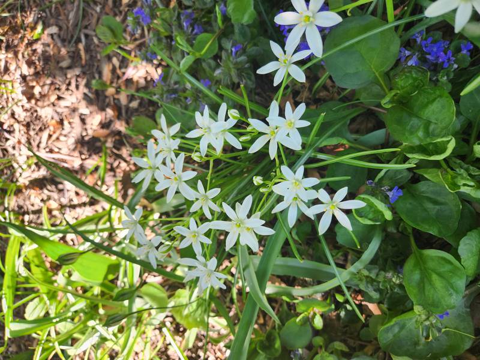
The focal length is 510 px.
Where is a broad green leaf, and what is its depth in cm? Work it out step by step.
Pixel: (360, 52)
Edges: (332, 75), (392, 29)
Span in pixels = √((392 − 332)² + (75 − 29)²) = 76 px
Physical span ≈ 5.3 cm
Depth = focal length × physical span / span in pixels = 510 × 5.3 / 76 = 35.6 cm
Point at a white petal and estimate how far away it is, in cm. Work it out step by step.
Pixel: (314, 41)
Edges: (310, 26), (320, 57)
Span in pixels = √((320 − 310)² + (57 − 26)²) = 33 px
Physical span ≈ 1.8 cm
Depth = focal length × physical span / span in pixels = 510 × 1.8 / 33 = 27.8 cm
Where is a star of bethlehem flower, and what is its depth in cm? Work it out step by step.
Pixel: (242, 225)
Edges: (222, 206), (270, 234)
Span in pixels = √((270 − 222)² + (234 − 206)²) = 56 px
Physical span ≈ 3.5 cm
Depth = focal length × physical span / span in pixels = 510 × 3.5 / 56 = 31.9 cm
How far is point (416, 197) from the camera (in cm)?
35.9
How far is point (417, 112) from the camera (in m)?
0.329
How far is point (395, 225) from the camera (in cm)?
38.3
